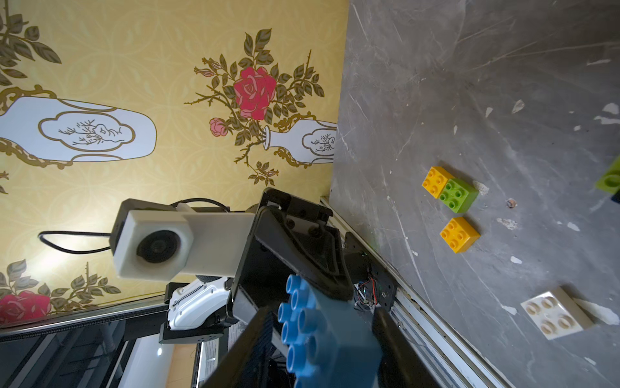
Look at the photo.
[request] Along the image's horizontal axis, which side of the jaws does the white brick located at (555, 312) fall on?
[A] left
[B] right
[reply] B
[request] Which side is the yellow brick located at (435, 181) on compared to the white brick located at (555, 312) in the image, right or left?
[A] left
[B] right
[reply] A
[request] Are the robot's fingers to the left of the green brick located at (458, 195)?
[A] Yes
[B] No
[reply] A
[request] Would carrying the yellow brick located at (435, 181) to the white brick located at (555, 312) move it farther from the camera or closer to the camera?
[A] farther
[B] closer
[reply] B
[request] If the yellow brick located at (435, 181) were slid to the white brick located at (555, 312), which way would it move in the image, down or up?
[A] up
[B] down
[reply] B
[request] The white brick located at (555, 312) doesn't move. Which direction in the frame, up or down, does the green brick located at (458, 195) have to travel to reach it?
[A] down
[B] up
[reply] A
